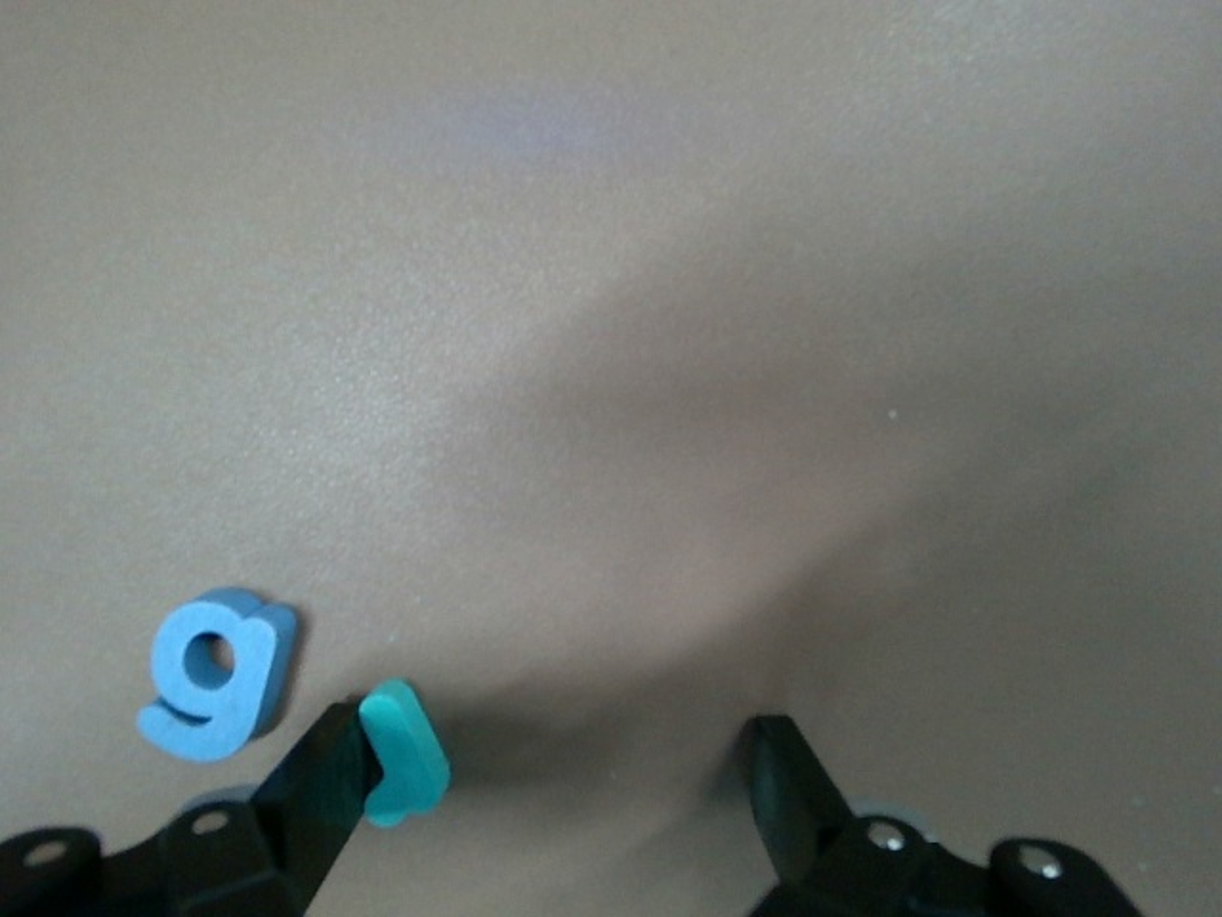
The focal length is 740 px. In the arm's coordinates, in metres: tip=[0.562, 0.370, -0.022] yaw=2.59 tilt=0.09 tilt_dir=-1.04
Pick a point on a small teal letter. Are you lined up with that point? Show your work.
Small teal letter: pixel (405, 751)
Spot straight below the gripper: (566, 730)
Error right in the image ≈ -0.028 m
Error up in the image ≈ 0.005 m, after correcting for the viewing angle (in raw pixels, the point is below the landing spot)
Image right, in the arm's axes = (cos(yaw), sin(yaw)) = (cos(2.59), sin(2.59)) = (-0.852, 0.524)
Image up, in the arm's axes = (-sin(yaw), cos(yaw)) = (-0.524, -0.852)
Move = error right × image right + error up × image up = -0.028 × (-0.852, 0.524) + 0.005 × (-0.524, -0.852) = (0.021, -0.019) m
Goal = tip + move = (0.562, 0.370) + (0.021, -0.019) = (0.583, 0.351) m
Distance to move = √(0.021² + (-0.019)²) = 0.028 m
Lined up (within 0.02 m)? 0.028 ≥ 0.02, so no
